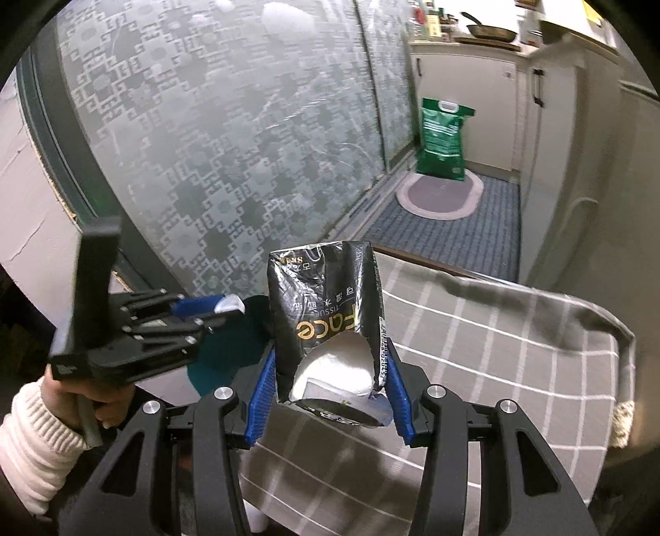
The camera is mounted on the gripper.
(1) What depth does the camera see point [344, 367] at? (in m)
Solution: roughly 0.101 m
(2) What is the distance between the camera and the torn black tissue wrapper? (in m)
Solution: roughly 0.111 m
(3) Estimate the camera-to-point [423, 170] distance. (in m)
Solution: roughly 1.192 m
